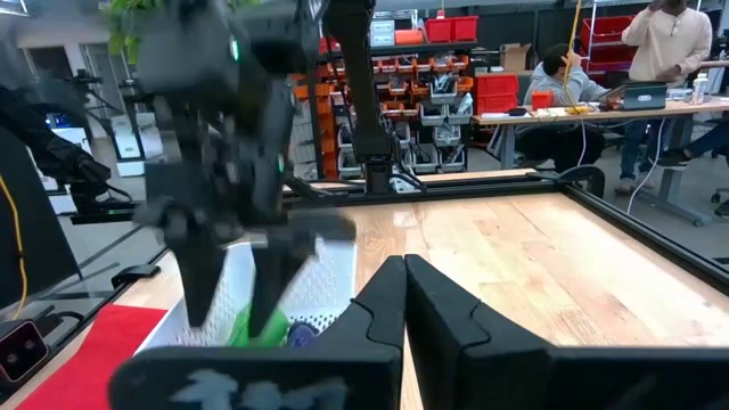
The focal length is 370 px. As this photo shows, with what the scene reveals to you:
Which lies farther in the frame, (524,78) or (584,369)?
(524,78)

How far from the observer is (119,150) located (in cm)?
344.1

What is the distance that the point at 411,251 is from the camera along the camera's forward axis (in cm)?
52.0

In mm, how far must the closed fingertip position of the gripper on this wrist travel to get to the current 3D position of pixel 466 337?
50

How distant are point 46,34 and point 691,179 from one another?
579.6cm

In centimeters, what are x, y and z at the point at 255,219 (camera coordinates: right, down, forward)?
(-7.6, 0.9, 25.1)

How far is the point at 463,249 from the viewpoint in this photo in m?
0.51

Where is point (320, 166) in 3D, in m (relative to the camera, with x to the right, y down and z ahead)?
(-0.304, -0.260, 2.438)

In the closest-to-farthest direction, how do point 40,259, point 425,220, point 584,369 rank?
point 584,369 < point 425,220 < point 40,259

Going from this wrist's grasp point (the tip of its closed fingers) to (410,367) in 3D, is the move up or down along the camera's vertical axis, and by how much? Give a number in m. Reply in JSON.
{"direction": "down", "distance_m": 0.117}

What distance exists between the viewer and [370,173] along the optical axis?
718mm

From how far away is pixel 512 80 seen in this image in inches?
86.66

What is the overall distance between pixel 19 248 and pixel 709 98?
3.79 m

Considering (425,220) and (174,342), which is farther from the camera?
(425,220)

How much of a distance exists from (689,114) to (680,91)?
0.18 meters

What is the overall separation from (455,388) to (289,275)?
0.22 m

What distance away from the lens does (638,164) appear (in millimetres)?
2744

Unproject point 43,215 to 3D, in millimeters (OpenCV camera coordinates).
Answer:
(-1664, 49, 1886)

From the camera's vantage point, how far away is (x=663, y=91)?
6.689 feet

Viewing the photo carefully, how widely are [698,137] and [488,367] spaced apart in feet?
10.23

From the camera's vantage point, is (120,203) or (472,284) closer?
(472,284)

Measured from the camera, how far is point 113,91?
344.4 cm

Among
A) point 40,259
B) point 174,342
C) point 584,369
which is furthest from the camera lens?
point 40,259

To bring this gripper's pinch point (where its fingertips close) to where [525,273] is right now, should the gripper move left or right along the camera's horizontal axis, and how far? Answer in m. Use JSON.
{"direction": "right", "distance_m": 0.181}

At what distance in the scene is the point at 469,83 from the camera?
2.07 meters

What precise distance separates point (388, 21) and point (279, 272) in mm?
2020

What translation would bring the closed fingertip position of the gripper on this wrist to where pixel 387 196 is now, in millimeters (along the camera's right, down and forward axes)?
(29, -37, 591)
